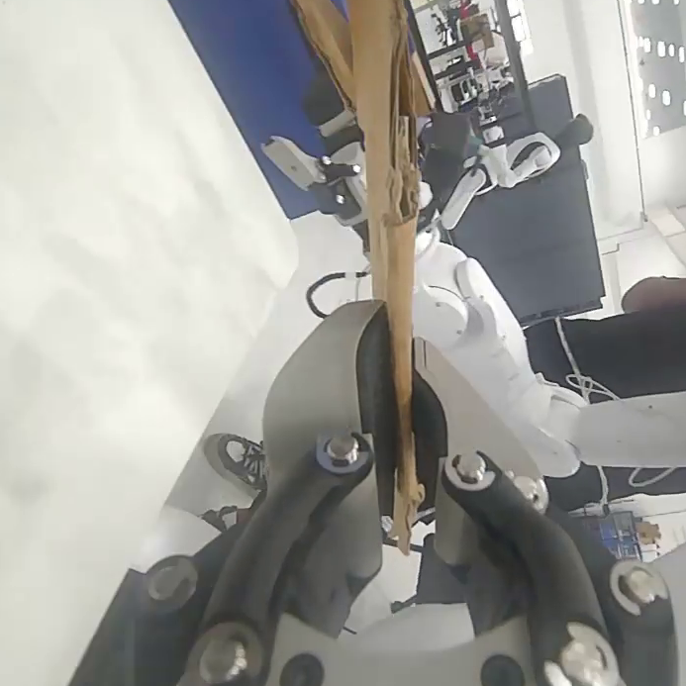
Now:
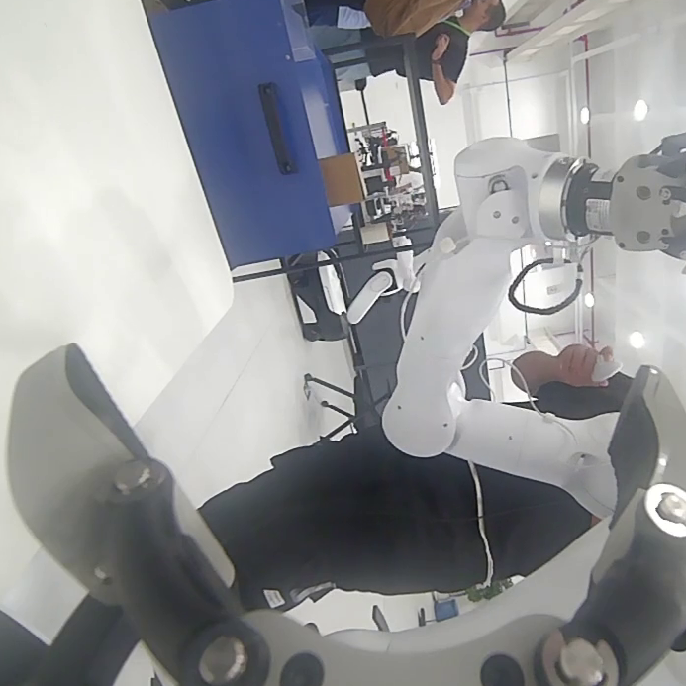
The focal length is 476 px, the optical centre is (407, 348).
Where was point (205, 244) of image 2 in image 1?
[255, 205]
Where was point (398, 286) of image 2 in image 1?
[492, 182]
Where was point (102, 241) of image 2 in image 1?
[127, 244]
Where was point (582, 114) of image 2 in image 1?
out of view
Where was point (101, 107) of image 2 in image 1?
[97, 83]
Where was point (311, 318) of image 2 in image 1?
hidden
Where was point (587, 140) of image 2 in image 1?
out of view
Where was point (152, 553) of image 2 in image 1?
on the gripper
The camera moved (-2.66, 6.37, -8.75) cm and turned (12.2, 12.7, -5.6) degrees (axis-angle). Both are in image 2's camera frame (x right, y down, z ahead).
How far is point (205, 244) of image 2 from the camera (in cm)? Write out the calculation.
Same point in image 1: (255, 205)
Lens distortion: small
Without the rotation = (255, 205) rotated by (-12.2, -12.7, 5.6) degrees = (149, 282)
Parallax in x = 149 - 205 = -56 px
Pixels from centre = 149 - 407 = -258 px
Depth = (focal length * move right - pixels from centre * move ahead) / parallax = (476 * (-2.66) - (-258) * (-8.75)) / (-56) = (-1266.16 - 2257.5) / (-56) = -3523.66 / (-56) = 62.9 cm
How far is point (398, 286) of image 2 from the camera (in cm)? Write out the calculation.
Same point in image 1: (492, 182)
Lens distortion: small
Without the rotation = (492, 182) rotated by (-12.2, -12.7, 5.6) degrees = (394, 295)
Parallax in y = 295 - 286 = 9 px, too small to triangulate
Estimated depth ~ 360.6 cm
